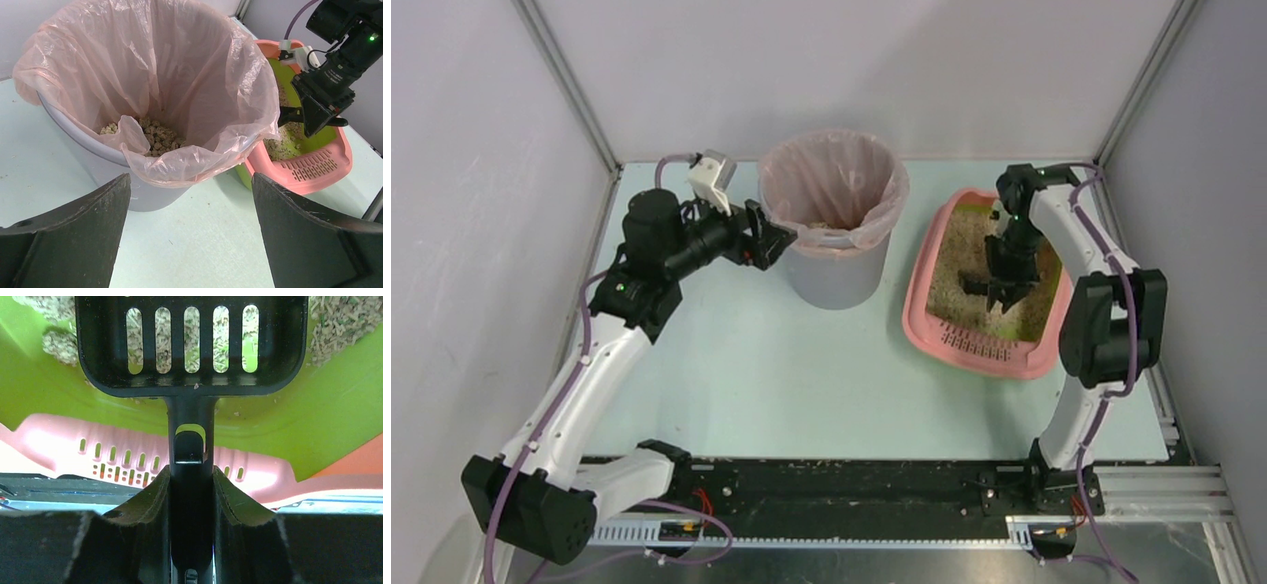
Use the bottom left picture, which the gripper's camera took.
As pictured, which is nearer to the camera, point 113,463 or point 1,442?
point 1,442

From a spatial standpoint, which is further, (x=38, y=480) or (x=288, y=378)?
(x=38, y=480)

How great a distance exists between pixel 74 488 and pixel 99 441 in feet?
1.177

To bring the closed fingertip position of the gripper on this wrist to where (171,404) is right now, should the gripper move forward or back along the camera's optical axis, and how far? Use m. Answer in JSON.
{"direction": "back", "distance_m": 0.031}

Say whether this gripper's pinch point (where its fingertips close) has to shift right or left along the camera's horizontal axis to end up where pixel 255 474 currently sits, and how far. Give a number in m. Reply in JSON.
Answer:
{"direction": "right", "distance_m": 0.053}

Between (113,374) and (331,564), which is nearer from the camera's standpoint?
(331,564)

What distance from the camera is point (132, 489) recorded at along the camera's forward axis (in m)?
0.465

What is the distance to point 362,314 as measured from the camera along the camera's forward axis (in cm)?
15.8

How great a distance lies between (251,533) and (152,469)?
16.7 cm

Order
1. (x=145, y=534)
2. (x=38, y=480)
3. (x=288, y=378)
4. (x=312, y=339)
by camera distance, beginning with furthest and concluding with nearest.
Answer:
(x=38, y=480), (x=312, y=339), (x=288, y=378), (x=145, y=534)

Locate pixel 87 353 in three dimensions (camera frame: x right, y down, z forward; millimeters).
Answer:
(-52, -42, 112)

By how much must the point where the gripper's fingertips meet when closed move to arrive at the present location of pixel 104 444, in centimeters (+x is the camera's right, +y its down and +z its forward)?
(-7.2, -1.4, 4.2)

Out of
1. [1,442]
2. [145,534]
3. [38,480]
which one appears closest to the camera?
[145,534]

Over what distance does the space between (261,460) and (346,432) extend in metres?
0.066

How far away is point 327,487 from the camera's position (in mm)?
154

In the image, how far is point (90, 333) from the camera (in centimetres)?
11.3

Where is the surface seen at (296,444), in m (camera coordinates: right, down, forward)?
(0.088, 0.003, 0.201)

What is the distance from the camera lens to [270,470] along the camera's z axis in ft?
0.650

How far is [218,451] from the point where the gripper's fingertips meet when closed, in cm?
5.6

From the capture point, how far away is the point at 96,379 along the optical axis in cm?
11.3

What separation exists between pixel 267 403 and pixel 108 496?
0.395 meters

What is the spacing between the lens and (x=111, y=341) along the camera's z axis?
0.405 feet

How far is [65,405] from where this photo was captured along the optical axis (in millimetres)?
232

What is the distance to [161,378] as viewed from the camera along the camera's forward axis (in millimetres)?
121

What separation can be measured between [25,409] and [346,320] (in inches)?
9.61

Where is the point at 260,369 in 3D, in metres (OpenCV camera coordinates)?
(0.035, -0.038, 0.123)
